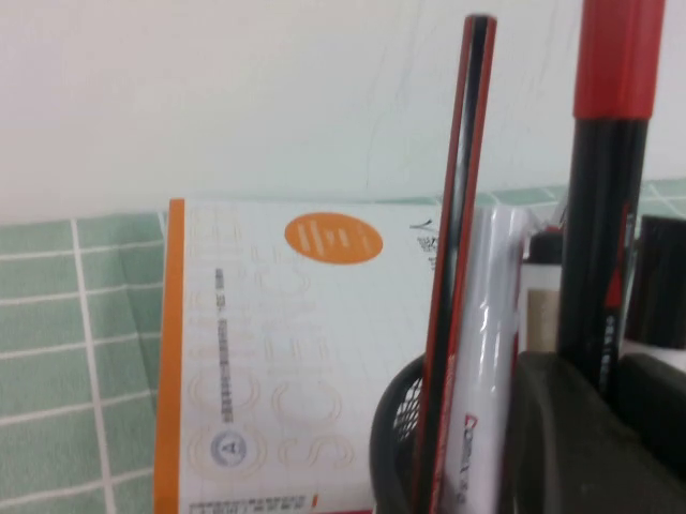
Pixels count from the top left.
estimated 3D distance, the spot at pixel [541, 386] to the spot at pixel [203, 221]: 278 millimeters
the spot at pixel [534, 373] depth (from camera): 101 millimeters
measured distance the spot at pixel [32, 326] to the book cover at [280, 354]: 125 millimeters
